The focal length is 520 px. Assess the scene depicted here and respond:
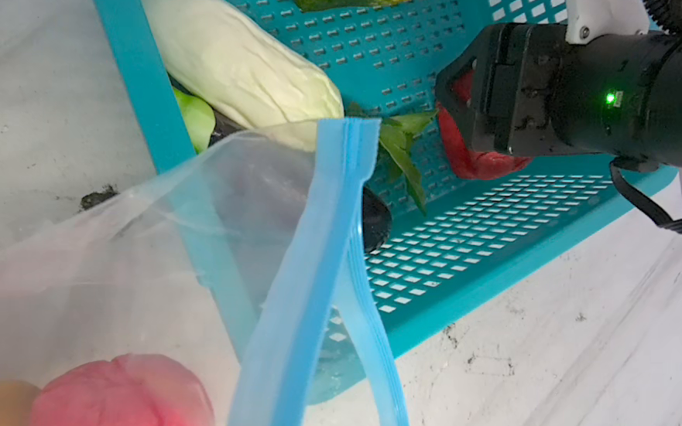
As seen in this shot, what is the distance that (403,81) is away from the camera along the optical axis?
40.0cm

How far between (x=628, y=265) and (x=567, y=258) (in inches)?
3.58

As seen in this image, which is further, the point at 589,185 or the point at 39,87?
the point at 589,185

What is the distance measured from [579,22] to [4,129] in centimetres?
30.4

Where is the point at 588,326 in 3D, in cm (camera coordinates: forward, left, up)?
(49.0, -21.8, -9.8)

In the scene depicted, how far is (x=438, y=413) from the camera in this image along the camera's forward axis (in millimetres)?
383

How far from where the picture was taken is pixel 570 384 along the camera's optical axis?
1.533ft

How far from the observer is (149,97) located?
19.2 cm

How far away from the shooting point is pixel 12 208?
0.812 ft

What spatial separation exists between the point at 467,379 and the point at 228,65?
0.907ft

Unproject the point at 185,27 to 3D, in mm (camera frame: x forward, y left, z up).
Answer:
(263, 79, 85)

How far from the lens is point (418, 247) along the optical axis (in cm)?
33.5

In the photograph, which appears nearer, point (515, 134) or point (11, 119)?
point (11, 119)

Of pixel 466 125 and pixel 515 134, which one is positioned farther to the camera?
pixel 466 125

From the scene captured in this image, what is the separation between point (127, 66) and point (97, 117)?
0.341 ft

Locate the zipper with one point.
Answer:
[304, 298]

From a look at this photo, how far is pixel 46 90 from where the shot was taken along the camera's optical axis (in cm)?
26.5

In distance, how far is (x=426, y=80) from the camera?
41.3 cm
